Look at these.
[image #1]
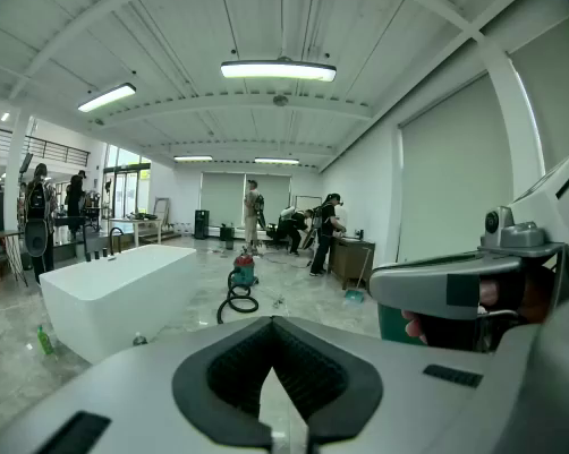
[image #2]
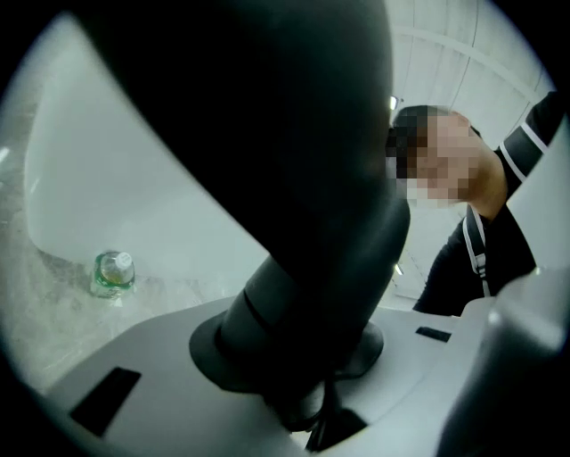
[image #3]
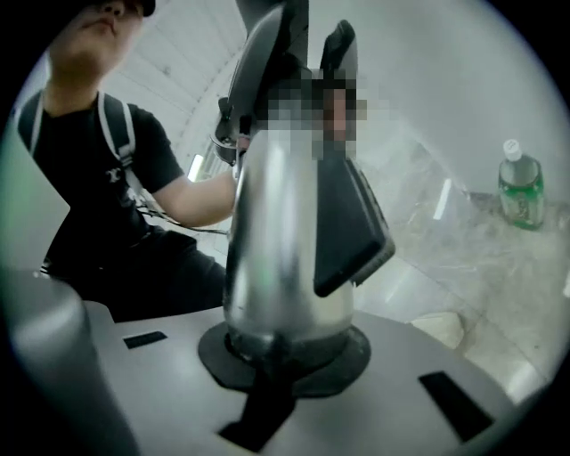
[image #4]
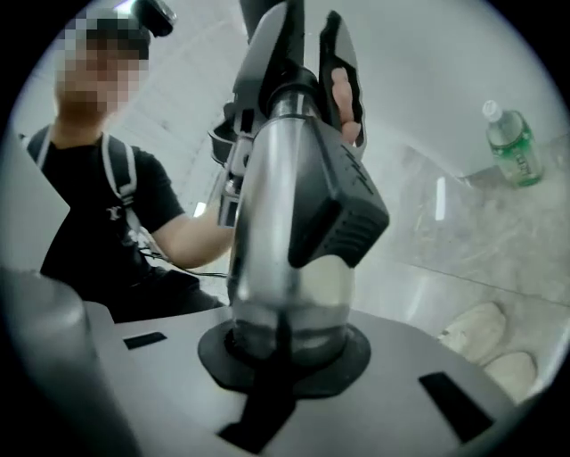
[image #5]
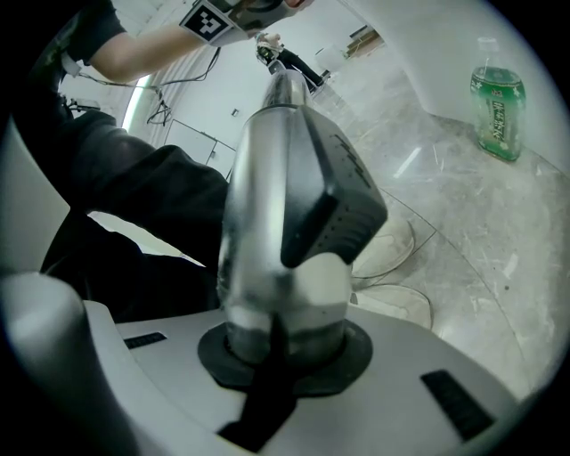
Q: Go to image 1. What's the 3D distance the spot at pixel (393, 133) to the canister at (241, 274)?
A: Approx. 10.5 feet.
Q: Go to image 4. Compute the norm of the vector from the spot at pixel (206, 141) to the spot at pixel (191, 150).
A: Approx. 1.3 feet.
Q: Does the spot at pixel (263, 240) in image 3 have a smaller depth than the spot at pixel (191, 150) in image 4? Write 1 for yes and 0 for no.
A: 1
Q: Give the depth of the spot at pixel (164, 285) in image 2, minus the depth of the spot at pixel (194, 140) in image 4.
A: -5.9 feet.
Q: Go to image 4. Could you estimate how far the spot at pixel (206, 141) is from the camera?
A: Approx. 7.8 feet.
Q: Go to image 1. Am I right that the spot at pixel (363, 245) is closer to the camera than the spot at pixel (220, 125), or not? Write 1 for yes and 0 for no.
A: 1
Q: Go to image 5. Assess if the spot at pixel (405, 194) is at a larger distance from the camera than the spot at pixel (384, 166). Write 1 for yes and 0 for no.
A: 0
